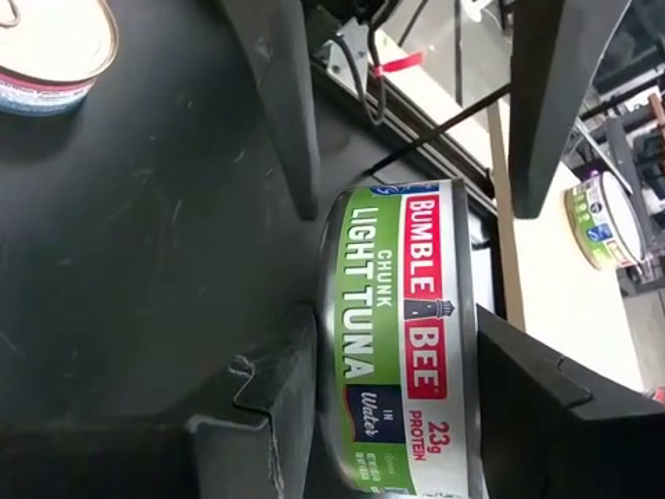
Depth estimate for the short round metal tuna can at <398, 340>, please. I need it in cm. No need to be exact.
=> Approx. 9 centimetres
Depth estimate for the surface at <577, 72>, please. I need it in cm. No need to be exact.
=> Approx. 10 centimetres
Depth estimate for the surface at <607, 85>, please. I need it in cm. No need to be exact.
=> Approx. 420 centimetres
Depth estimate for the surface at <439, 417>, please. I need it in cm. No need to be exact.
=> Approx. 9 centimetres
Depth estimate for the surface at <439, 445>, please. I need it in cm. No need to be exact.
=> Approx. 9 centimetres
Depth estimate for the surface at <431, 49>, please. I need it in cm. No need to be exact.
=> Approx. 272 centimetres
